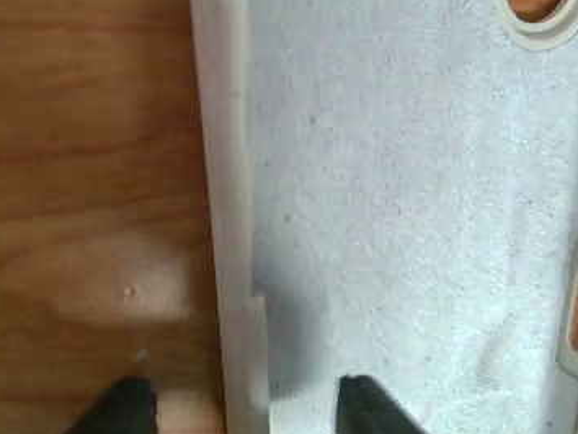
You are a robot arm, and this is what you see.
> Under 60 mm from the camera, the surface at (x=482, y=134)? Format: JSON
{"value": false}
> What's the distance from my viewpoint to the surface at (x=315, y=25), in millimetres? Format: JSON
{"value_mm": 87}
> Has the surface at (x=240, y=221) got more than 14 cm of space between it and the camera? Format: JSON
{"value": false}
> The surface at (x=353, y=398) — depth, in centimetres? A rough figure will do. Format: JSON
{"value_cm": 8}
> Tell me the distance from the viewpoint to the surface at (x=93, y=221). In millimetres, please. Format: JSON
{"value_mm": 82}
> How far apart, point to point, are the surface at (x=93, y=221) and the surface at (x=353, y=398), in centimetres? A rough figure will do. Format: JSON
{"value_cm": 4}
